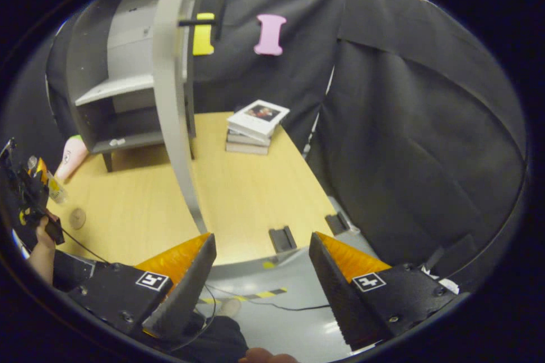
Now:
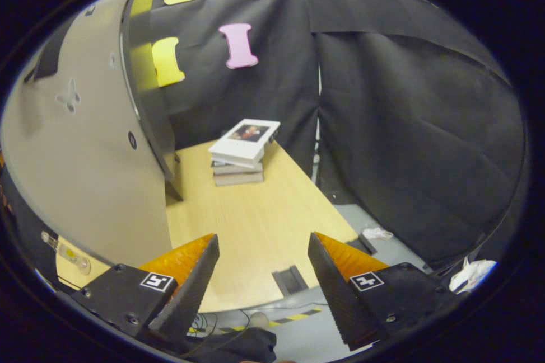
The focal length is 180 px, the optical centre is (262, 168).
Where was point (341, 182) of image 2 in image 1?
[325, 174]
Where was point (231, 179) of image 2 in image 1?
[240, 148]
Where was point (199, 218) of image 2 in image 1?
[207, 178]
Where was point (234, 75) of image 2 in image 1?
[257, 60]
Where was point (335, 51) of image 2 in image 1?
[352, 60]
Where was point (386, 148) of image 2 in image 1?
[371, 152]
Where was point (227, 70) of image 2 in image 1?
[252, 54]
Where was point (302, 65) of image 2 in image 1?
[319, 64]
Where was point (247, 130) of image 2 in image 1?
[261, 110]
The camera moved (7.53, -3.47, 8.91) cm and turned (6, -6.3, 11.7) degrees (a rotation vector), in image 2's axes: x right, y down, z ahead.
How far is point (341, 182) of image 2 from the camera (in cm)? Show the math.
Same point in image 1: (325, 174)
Lens distortion: too large to triangulate
Depth by eye ≈ 109.3 cm
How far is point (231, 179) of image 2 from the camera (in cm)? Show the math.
Same point in image 1: (240, 148)
Lens distortion: small
Corrected for the turn = (240, 148) rotated by (-6, 6.3, -11.7) degrees = (258, 170)
Parallax in x = 258 - 231 = 27 px
Pixels from centre = 258 - 262 = -4 px
Depth = (focal length * move right - pixels from centre * move ahead) / parallax = (180 * 7.53 - (-4) * 8.91) / 27 = (1355.4 - (-35.64)) / 27 = 1391.04 / 27 = 51.5 cm
